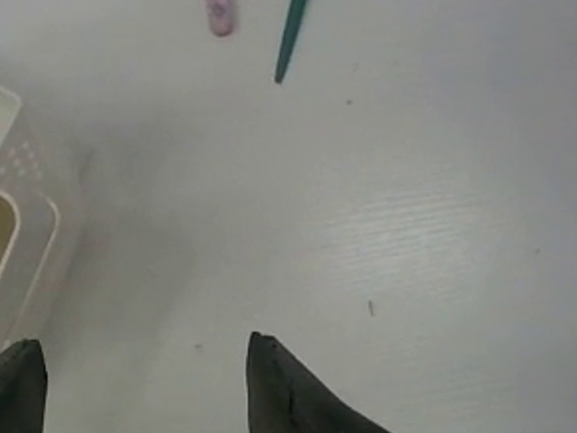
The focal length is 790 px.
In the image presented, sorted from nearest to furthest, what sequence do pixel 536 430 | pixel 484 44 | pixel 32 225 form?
pixel 32 225
pixel 536 430
pixel 484 44

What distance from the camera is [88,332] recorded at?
1.345 ft

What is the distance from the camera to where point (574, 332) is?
395 millimetres

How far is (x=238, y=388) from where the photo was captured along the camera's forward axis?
1.317 feet

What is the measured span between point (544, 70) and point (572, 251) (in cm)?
9.0

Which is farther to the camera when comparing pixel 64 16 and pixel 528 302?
pixel 64 16

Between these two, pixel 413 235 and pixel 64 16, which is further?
pixel 64 16

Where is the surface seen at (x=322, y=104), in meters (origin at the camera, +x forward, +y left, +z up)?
(0.417, -0.016, 0.058)

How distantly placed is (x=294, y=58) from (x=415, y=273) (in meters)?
0.128

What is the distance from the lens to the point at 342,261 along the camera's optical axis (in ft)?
1.334

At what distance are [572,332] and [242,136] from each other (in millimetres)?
188

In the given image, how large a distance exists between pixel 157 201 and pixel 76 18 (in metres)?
0.115

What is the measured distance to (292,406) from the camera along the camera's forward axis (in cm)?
10.4

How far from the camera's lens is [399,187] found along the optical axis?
1.343ft

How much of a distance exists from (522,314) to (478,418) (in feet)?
0.178

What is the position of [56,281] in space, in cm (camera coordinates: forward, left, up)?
(34.8, 10.6, -2.9)

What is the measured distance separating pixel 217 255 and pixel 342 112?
3.86 inches

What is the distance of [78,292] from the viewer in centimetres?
41.2

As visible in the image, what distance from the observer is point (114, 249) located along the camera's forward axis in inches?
16.34

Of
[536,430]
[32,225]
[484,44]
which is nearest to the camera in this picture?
[32,225]

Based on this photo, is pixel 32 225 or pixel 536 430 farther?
pixel 536 430

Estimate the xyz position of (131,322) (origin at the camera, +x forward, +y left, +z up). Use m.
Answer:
(0.409, 0.084, -0.057)

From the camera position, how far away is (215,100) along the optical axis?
1.383ft
